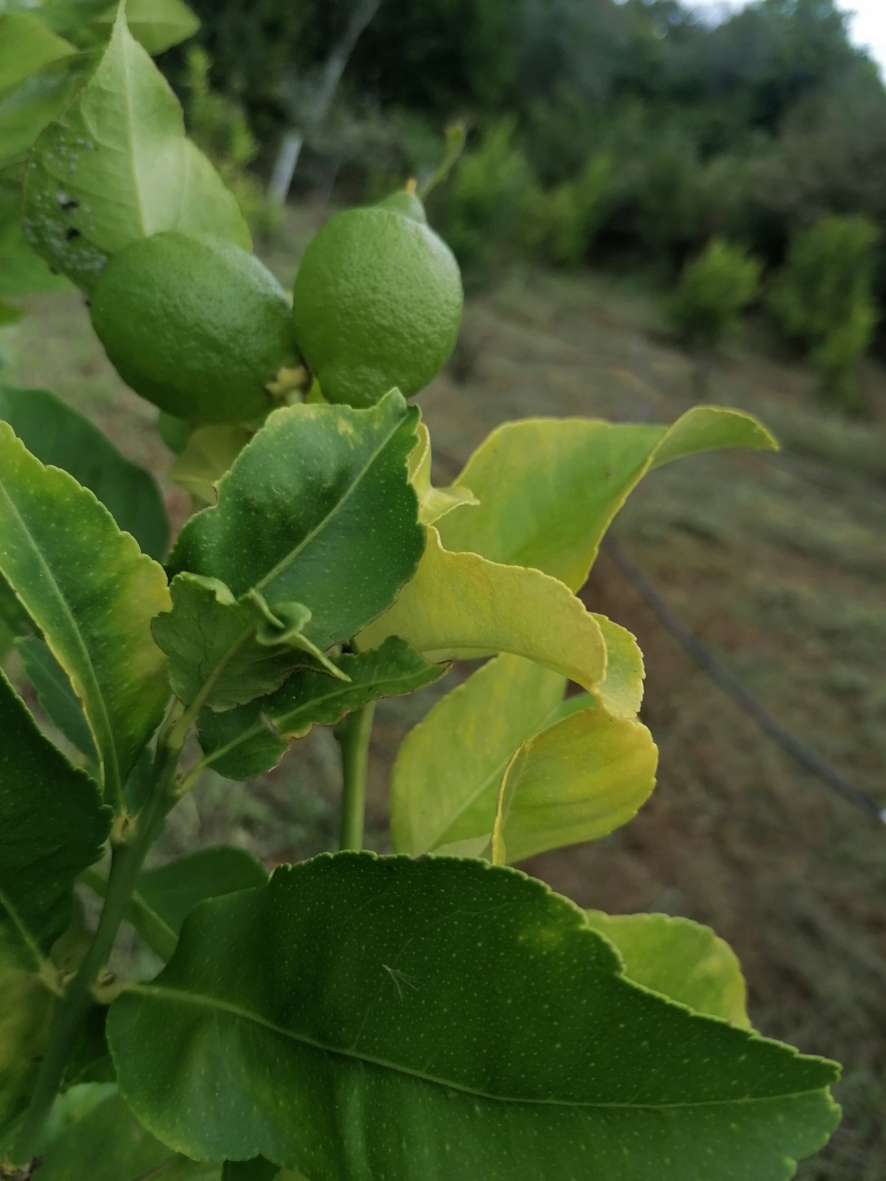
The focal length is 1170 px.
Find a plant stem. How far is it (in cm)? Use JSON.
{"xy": [97, 951], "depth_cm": 23.2}
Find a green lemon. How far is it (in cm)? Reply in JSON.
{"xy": [375, 302], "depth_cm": 24.5}
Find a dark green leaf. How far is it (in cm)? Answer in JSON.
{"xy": [316, 515], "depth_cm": 21.4}
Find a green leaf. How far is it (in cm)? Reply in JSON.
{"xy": [573, 482], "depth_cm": 27.9}
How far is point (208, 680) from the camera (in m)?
0.213
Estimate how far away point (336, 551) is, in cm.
21.3
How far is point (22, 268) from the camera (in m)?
0.316
